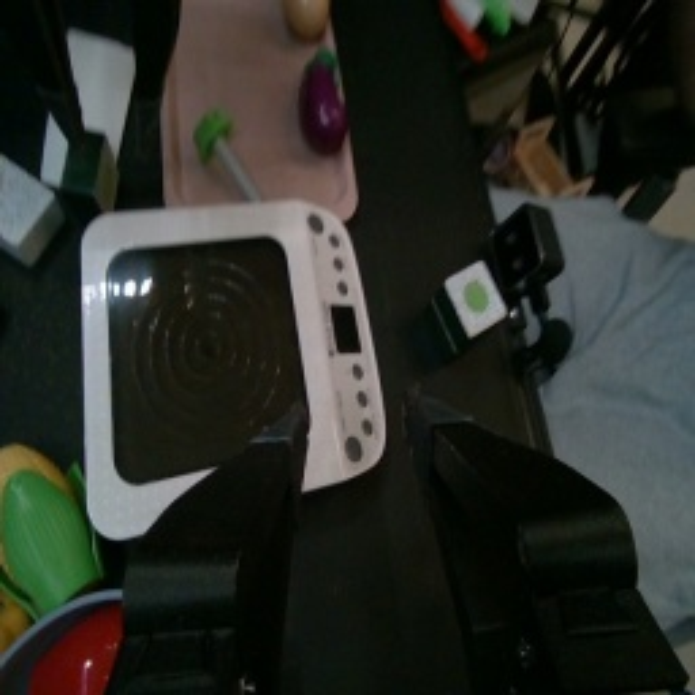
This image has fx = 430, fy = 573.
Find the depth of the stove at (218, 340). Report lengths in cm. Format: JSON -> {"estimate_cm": 25.5}
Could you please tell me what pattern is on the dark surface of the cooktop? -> Concentric rings
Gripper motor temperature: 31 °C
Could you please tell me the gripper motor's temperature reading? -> The gripper motor temperature is 31 °C.
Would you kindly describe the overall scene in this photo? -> A dark gripper reaches over a black tabletop set up like a small kitchen, with a white-framed portable cooktop in the middle. A pink board holding a toy eggplant and other items lies beyond it, and colourful play food sits at the lower left. On the right, there is a small box with a green dot near the table's edge, and light blue fabric beyond it.
